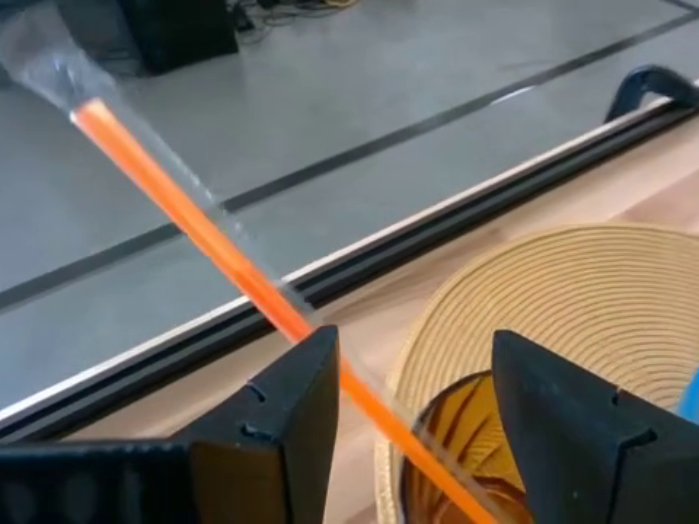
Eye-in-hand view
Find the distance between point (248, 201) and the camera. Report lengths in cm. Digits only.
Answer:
162.2
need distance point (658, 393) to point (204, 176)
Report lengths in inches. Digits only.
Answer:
65.4
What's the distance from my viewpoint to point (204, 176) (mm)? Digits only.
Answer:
1728
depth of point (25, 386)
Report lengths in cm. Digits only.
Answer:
125.9
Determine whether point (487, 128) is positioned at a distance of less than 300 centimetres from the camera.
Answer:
yes
